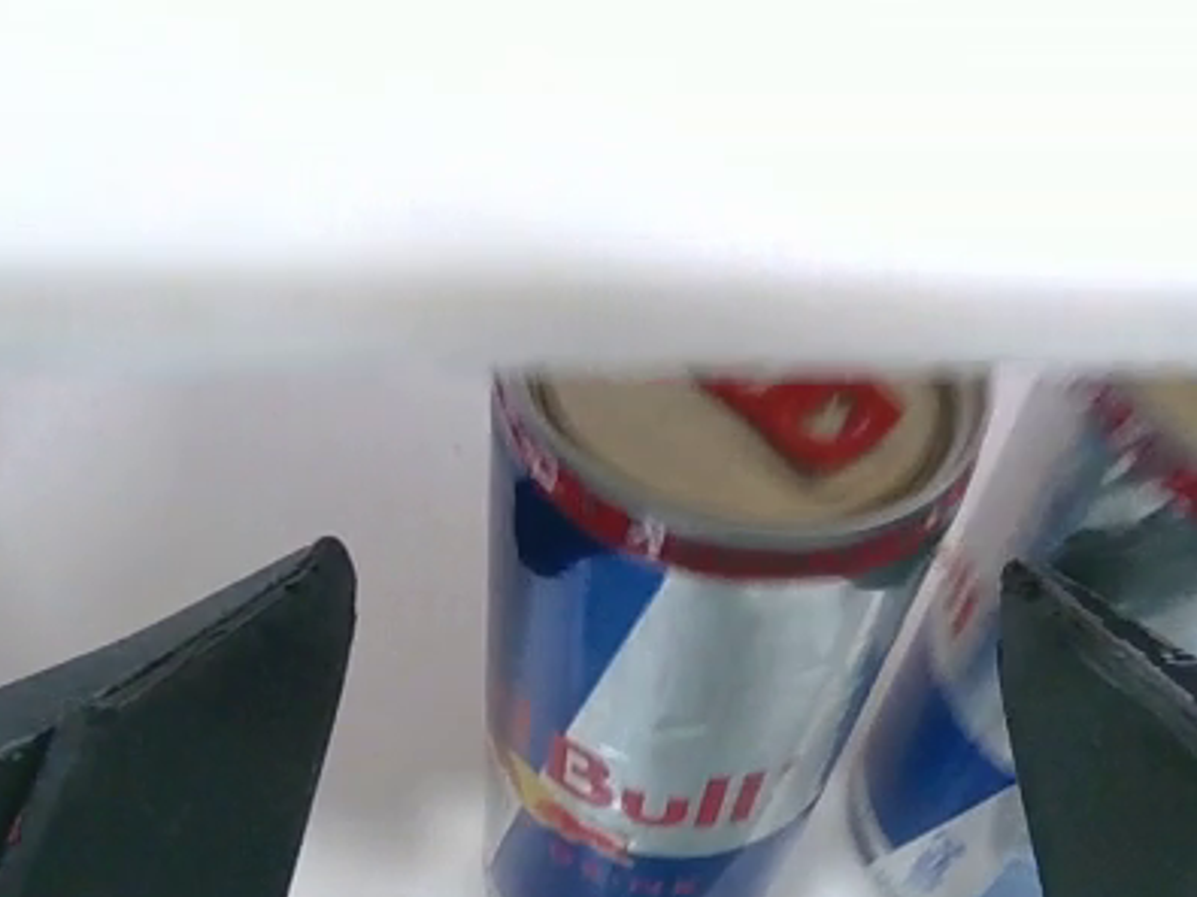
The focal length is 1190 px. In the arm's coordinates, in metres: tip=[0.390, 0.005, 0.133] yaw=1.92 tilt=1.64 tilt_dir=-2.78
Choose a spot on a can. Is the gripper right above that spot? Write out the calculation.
Can: pixel (707, 540)
Where the gripper would land: (600, 889)
Error right in the image ≈ -0.002 m
Error up in the image ≈ -0.022 m, after correcting for the viewing angle (in raw pixels, the point is above the landing spot)
Image right, in the arm's axes = (cos(yaw), sin(yaw)) = (cos(1.92), sin(1.92)) = (-0.342, 0.940)
Image up, in the arm's axes = (-sin(yaw), cos(yaw)) = (-0.940, -0.342)
Move = error right * image right + error up * image up = -0.002 * (-0.342, 0.940) + (-0.022) * (-0.940, -0.342) = (0.021, 0.006) m
Target = tip + move = (0.390, 0.005) + (0.021, 0.006) = (0.411, 0.011) m
Distance to move = sqrt(0.021^2 + 0.006^2) = 0.022 m
Lined up (within 0.02 m)? 0.022 >= 0.02, so no
